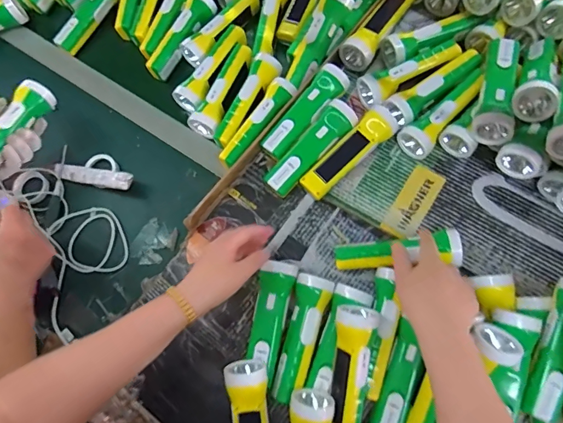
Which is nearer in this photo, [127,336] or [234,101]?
[127,336]

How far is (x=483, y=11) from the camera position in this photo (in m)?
0.679

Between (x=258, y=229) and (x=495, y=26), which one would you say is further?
(x=495, y=26)

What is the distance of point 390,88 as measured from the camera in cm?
67.1

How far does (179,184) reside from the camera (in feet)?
2.305

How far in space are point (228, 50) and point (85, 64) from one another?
28.0 cm

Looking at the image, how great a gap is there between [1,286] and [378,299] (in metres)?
0.488

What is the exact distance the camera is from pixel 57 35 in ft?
2.581

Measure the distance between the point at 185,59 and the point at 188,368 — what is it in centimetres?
52.8

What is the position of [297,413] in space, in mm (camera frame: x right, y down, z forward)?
(19, 247, 517)

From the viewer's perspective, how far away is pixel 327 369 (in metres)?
0.576

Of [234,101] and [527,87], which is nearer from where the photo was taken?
[527,87]

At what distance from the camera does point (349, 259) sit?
23.49 inches

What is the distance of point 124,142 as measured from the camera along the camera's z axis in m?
0.746

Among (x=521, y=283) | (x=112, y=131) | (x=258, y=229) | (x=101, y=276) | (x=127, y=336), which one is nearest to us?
(x=127, y=336)

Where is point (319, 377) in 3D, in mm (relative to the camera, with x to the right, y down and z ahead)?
(51, 222, 568)

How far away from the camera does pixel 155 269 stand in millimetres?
661

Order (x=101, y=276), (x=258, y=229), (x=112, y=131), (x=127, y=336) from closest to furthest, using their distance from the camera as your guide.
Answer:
1. (x=127, y=336)
2. (x=258, y=229)
3. (x=101, y=276)
4. (x=112, y=131)

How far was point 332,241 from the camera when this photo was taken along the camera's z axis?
0.651 m

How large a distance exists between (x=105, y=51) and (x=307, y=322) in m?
0.642

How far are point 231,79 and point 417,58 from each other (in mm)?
308

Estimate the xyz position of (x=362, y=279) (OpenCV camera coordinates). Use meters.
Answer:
(0.119, 0.101, 0.625)

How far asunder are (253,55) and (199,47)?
101 millimetres
